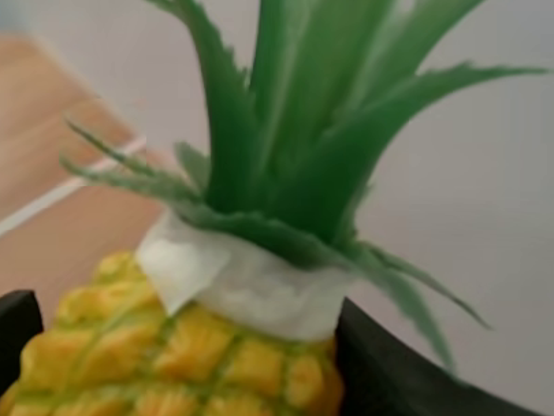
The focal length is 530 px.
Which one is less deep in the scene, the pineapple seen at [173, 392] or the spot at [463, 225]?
The pineapple seen at [173, 392]
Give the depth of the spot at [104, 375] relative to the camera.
7.5 cm
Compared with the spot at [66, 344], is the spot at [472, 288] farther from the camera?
Yes
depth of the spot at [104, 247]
41.8 cm
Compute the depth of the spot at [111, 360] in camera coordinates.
7.5 cm
